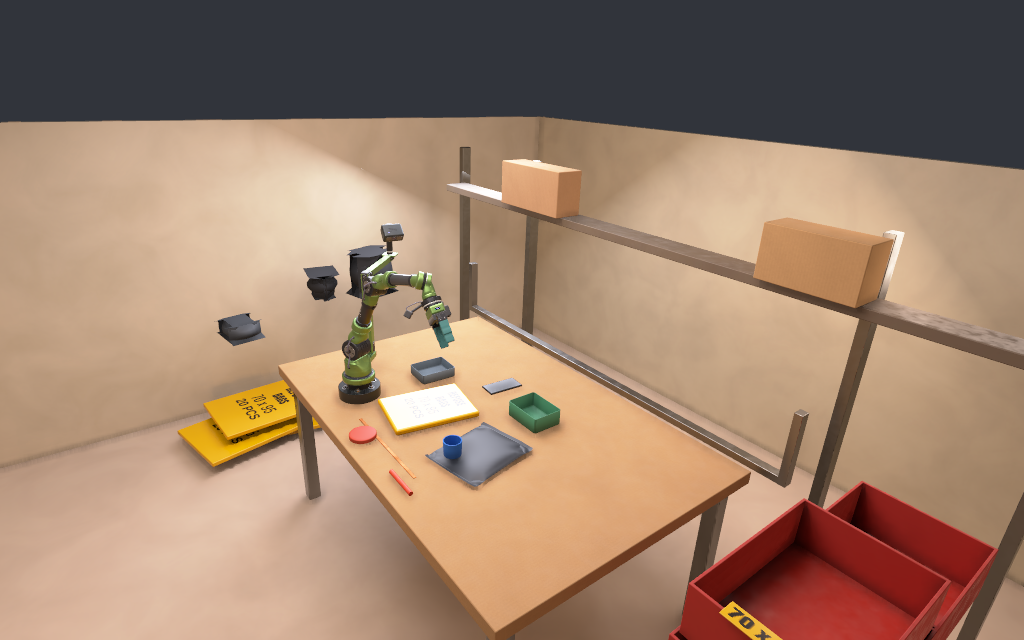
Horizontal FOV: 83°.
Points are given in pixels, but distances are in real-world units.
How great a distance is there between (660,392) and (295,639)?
8.711 ft

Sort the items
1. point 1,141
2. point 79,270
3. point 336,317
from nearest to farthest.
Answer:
point 1,141
point 79,270
point 336,317

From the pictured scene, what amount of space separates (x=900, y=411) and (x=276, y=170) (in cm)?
351.6

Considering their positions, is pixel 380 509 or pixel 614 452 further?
pixel 380 509

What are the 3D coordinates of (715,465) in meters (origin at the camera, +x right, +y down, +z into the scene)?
(0.719, 0.514, 2.059)

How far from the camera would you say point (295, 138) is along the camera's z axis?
337.2cm

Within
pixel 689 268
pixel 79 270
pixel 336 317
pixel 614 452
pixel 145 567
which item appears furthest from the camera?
pixel 336 317

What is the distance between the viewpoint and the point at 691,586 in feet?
3.886

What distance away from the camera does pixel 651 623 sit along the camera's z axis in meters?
2.288

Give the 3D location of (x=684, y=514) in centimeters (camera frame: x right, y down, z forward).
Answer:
(54.0, 60.9, 182.2)

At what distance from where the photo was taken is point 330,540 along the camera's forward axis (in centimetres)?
263.6

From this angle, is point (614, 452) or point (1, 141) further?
point (1, 141)

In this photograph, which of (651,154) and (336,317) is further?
(336,317)

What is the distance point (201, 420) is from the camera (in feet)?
11.470

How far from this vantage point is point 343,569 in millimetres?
2485

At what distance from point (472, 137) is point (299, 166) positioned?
122.8cm

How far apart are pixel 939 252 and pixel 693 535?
1.657 metres

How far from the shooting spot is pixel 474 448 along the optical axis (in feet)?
6.819

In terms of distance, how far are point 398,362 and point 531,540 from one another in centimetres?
125.5

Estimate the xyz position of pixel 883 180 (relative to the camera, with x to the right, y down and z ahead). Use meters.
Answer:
(1.679, -0.630, 2.631)

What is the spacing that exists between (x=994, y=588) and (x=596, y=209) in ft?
9.662

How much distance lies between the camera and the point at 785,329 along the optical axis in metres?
3.155

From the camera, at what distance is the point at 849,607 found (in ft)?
4.289
